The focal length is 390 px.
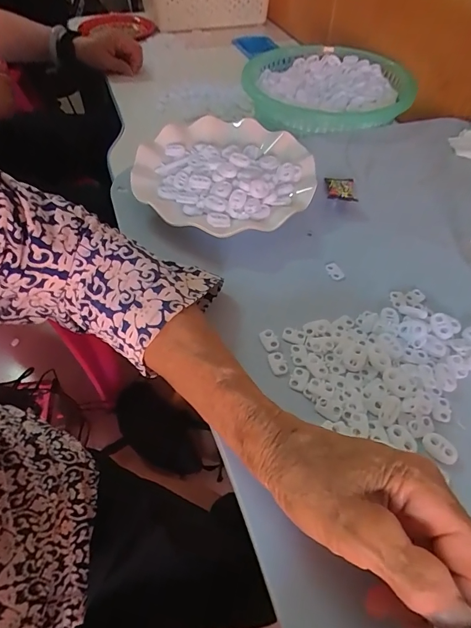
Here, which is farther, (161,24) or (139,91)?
(161,24)

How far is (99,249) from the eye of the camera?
0.287 m

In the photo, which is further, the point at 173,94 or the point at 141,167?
the point at 173,94

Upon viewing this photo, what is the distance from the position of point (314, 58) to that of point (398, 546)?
2.426 ft

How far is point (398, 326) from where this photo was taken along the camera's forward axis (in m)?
0.316

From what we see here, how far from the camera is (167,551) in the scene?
1.399 feet

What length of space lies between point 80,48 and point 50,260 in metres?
0.741

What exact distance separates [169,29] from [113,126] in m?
0.374

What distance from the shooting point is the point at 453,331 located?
319 mm

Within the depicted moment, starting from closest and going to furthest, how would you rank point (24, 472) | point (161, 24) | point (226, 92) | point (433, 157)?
point (24, 472), point (433, 157), point (226, 92), point (161, 24)

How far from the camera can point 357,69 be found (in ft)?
2.072

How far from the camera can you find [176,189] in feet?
1.293

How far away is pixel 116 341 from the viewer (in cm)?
27.8

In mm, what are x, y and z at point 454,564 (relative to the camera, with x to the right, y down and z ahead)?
(96, 111, 172)

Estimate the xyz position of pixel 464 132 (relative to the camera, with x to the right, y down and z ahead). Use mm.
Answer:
(297, -235, 507)

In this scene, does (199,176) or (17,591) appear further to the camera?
(199,176)

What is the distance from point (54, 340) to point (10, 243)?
109.9 centimetres

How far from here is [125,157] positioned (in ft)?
2.736

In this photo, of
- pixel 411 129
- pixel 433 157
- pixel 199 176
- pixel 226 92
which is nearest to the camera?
pixel 199 176

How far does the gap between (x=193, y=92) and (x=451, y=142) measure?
0.489 m

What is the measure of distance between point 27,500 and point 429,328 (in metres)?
0.358

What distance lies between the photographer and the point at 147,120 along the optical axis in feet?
2.533

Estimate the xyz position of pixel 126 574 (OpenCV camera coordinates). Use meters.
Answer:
(-0.113, 0.269, 0.403)
